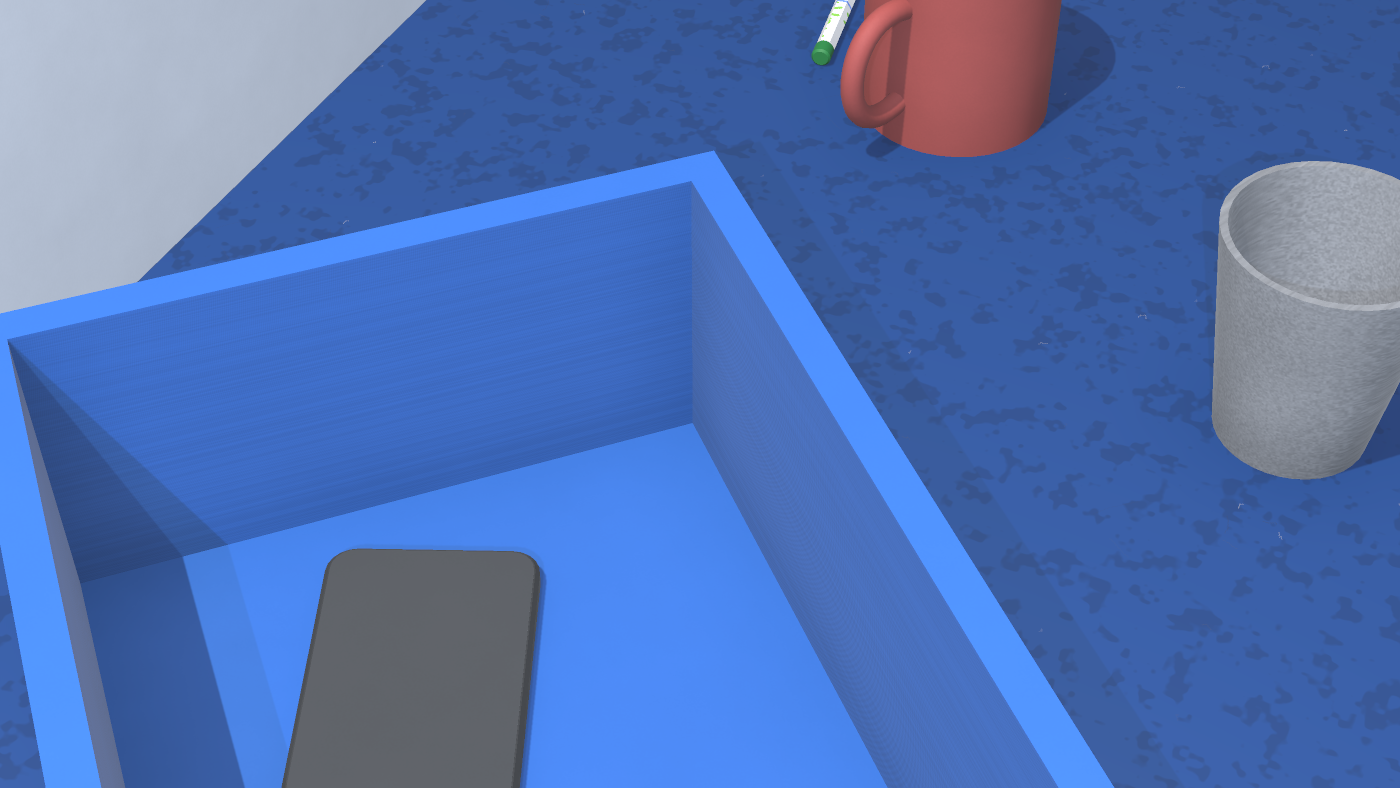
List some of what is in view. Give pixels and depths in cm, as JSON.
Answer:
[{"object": "cup", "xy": [1293, 346], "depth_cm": 75.3}]

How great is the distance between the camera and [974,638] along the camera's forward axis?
59.4 cm

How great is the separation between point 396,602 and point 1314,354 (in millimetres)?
333

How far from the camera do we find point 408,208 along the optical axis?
925mm

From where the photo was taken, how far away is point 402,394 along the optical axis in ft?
2.496

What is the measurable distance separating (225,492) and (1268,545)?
14.83 inches

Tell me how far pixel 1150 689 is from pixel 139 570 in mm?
359

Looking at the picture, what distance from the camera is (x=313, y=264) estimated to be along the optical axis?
0.711m

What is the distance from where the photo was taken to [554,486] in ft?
2.623

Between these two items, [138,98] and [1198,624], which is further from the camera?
[138,98]

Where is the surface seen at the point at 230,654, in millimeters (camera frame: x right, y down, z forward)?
(-162, 90, 741)

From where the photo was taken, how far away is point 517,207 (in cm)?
73.3

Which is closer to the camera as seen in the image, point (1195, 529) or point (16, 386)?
point (16, 386)

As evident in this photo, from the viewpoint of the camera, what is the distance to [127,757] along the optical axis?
2.327ft

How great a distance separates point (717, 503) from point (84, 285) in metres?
0.363

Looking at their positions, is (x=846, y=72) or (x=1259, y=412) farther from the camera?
(x=846, y=72)

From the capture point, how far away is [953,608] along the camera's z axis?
60.2 cm

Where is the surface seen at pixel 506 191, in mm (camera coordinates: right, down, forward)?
(-84, -88, 933)
